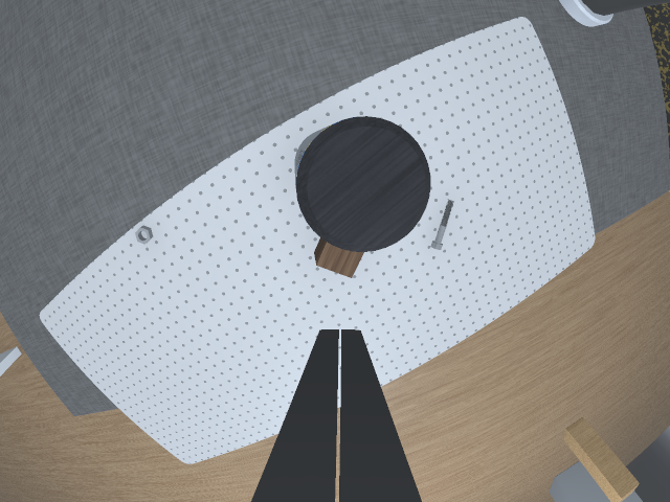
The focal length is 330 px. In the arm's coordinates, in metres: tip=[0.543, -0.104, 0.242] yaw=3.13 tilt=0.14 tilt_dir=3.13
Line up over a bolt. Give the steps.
Bolt: at (442, 226)
Going straight down, the gripper lands at: (311, 219)
Offset right in the image ≈ 0.108 m
Offset up in the image ≈ -0.006 m
Image right, in the arm's axes = (cos(yaw), sin(yaw)) = (cos(3.13), sin(3.13)) = (-1.000, 0.012)
Image up, in the arm's axes = (-sin(yaw), cos(yaw)) = (-0.012, -1.000)
Move = offset right · image right + offset up · image up = 0.108 · (-1.000, 0.012) + (-0.006) · (-0.012, -1.000) = (-0.108, 0.007) m
Goal = tip + move = (0.543, -0.104) + (-0.108, 0.007) = (0.435, -0.097) m
Distance to move = √((-0.108)² + 0.007²) = 0.108 m
Already lined up (within 0.02 m)? 0.108 ≥ 0.02, so no
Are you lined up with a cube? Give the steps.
Cube: at (336, 258)
Going straight down, the gripper lands at: (311, 219)
Offset right in the image ≈ 0.016 m
Offset up in the image ≈ -0.023 m
Image right, in the arm's axes = (cos(yaw), sin(yaw)) = (cos(3.13), sin(3.13)) = (-1.000, 0.012)
Image up, in the arm's axes = (-sin(yaw), cos(yaw)) = (-0.012, -1.000)
Move = offset right · image right + offset up · image up = 0.016 · (-1.000, 0.012) + (-0.023) · (-0.012, -1.000) = (-0.016, 0.023) m
Goal = tip + move = (0.543, -0.104) + (-0.016, 0.023) = (0.527, -0.081) m
Distance to move = √((-0.016)² + 0.023²) = 0.028 m
Lined up (within 0.02 m)? 0.028 ≥ 0.02, so no
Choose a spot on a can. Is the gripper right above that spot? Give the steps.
Can: at (361, 183)
Going straight down, the gripper lands at: (311, 219)
Offset right in the image ≈ 0.011 m
Offset up in the image ≈ 0.045 m
Image right, in the arm's axes = (cos(yaw), sin(yaw)) = (cos(3.13), sin(3.13)) = (-1.000, 0.012)
Image up, in the arm's axes = (-sin(yaw), cos(yaw)) = (-0.012, -1.000)
Move = offset right · image right + offset up · image up = 0.011 · (-1.000, 0.012) + 0.045 · (-0.012, -1.000) = (-0.012, -0.045) m
Goal = tip + move = (0.543, -0.104) + (-0.012, -0.045) = (0.531, -0.149) m
Distance to move = √((-0.012)² + (-0.045)²) = 0.047 m
Lined up (within 0.02 m)? 0.047 ≥ 0.02, so no
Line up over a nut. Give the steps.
Nut: at (141, 237)
Going straight down, the gripper lands at: (311, 219)
Offset right in the image ≈ -0.143 m
Offset up in the image ≈ -0.009 m
Image right, in the arm's axes = (cos(yaw), sin(yaw)) = (cos(3.13), sin(3.13)) = (-1.000, 0.012)
Image up, in the arm's axes = (-sin(yaw), cos(yaw)) = (-0.012, -1.000)
Move = offset right · image right + offset up · image up = -0.143 · (-1.000, 0.012) + (-0.009) · (-0.012, -1.000) = (0.143, 0.007) m
Goal = tip + move = (0.543, -0.104) + (0.143, 0.007) = (0.686, -0.097) m
Distance to move = √(0.143² + 0.007²) = 0.143 m
Already lined up (within 0.02 m)? 0.143 ≥ 0.02, so no
